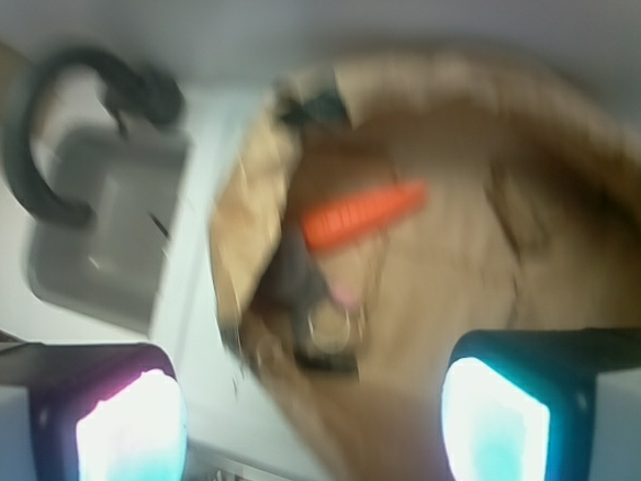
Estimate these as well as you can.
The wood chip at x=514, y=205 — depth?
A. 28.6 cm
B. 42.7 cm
A
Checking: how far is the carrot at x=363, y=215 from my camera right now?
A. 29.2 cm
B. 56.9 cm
A
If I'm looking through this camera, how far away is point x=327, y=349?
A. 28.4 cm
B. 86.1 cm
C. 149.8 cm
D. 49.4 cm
A
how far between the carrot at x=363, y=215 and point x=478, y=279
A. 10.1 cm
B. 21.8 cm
A
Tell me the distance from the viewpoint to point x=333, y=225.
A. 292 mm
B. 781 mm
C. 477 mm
A
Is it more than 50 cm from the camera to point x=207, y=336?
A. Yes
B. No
B
